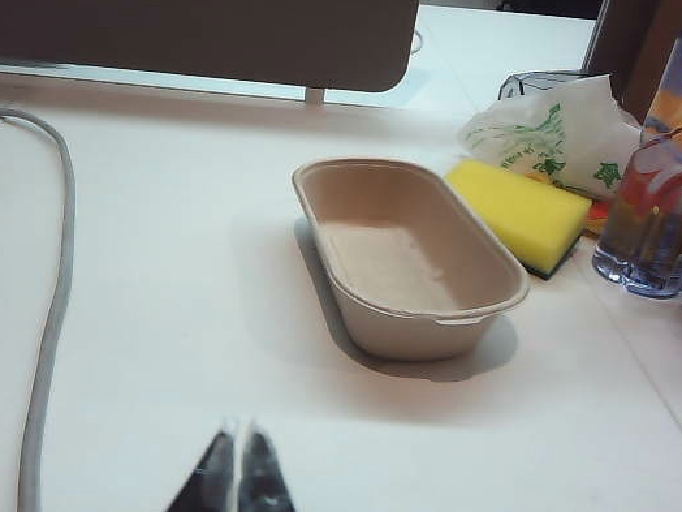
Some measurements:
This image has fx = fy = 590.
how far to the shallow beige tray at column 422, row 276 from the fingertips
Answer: The shallow beige tray at column 422, row 276 is 12.7 inches away.
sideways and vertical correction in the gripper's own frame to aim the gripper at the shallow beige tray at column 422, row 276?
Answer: Go 3.6 inches right and 6.6 inches down.
